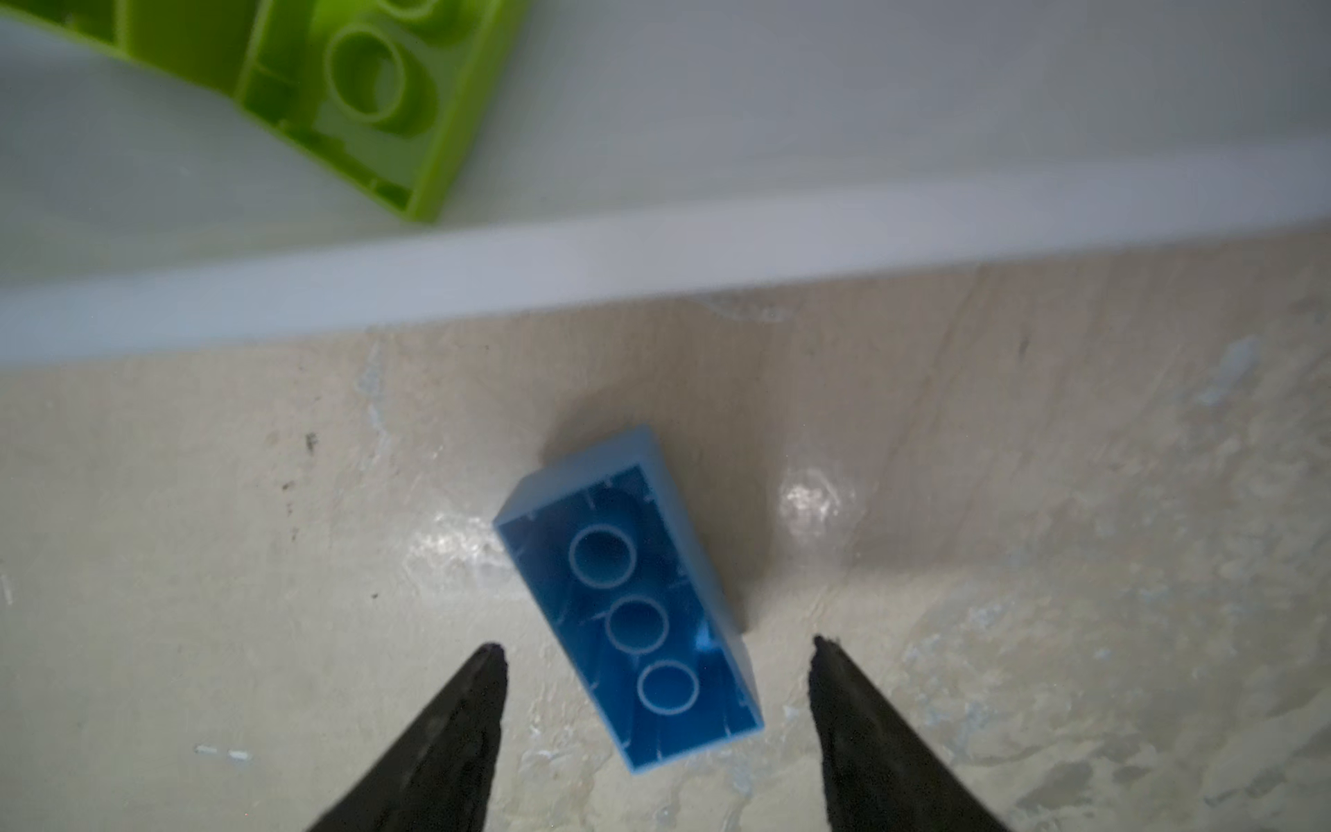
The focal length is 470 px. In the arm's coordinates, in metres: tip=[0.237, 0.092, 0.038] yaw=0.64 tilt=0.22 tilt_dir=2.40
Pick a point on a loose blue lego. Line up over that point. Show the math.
Loose blue lego: pixel (633, 612)
Going straight down, the gripper lands at: (653, 665)
Error right in the picture: about -0.004 m
Error up in the picture: about 0.009 m
Picture right, in the arm's axes = (cos(yaw), sin(yaw)) = (cos(0.64), sin(0.64)) = (0.802, 0.597)
Picture up, in the arm's axes = (-sin(yaw), cos(yaw)) = (-0.597, 0.802)
Move = error right * picture right + error up * picture up = -0.004 * (0.802, 0.597) + 0.009 * (-0.597, 0.802) = (-0.009, 0.005) m
Target = tip + move = (0.237, 0.092) + (-0.009, 0.005) = (0.228, 0.097) m
Length of the move = sqrt((-0.009)^2 + 0.005^2) = 0.010 m
Lined up before the move (within 0.02 m)? 0.010 < 0.02, so yes
